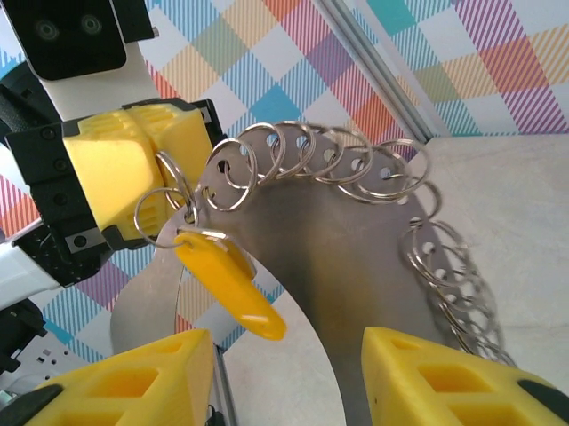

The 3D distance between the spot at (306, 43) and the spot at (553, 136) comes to 20.0 inches.
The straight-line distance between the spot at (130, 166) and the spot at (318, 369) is 20.4 inches.
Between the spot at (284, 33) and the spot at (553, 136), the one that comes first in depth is the spot at (553, 136).
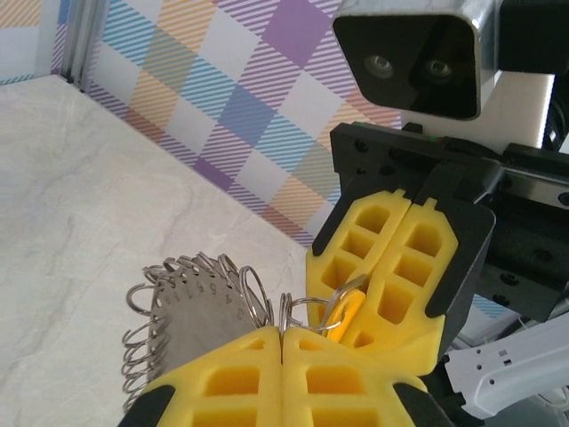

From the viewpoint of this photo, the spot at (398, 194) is 5.0 inches away.
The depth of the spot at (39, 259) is 15.7 inches.
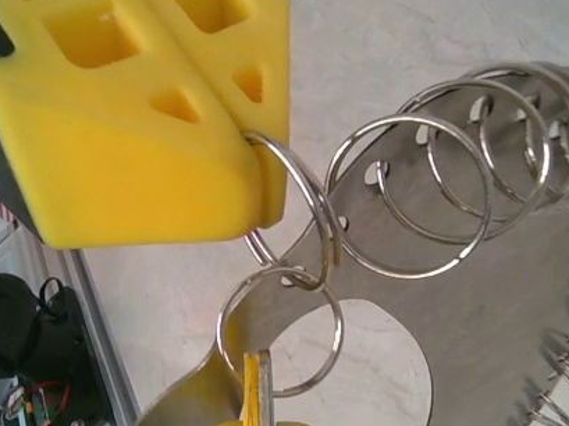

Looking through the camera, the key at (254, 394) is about 2.8 inches away.
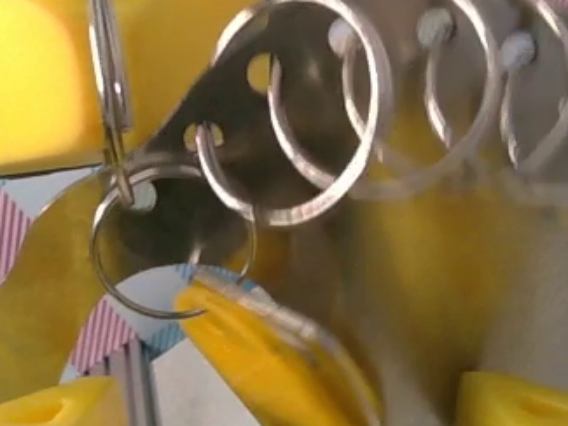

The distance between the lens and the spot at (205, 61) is 3.2 inches.
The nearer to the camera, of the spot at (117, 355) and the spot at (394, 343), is the spot at (394, 343).
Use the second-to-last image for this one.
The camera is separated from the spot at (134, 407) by 20.0 inches.
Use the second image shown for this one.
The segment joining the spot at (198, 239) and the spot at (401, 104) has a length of 18.4 inches.
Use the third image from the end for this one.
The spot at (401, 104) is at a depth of 4.7 inches.
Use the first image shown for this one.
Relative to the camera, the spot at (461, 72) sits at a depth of 25.5 inches.
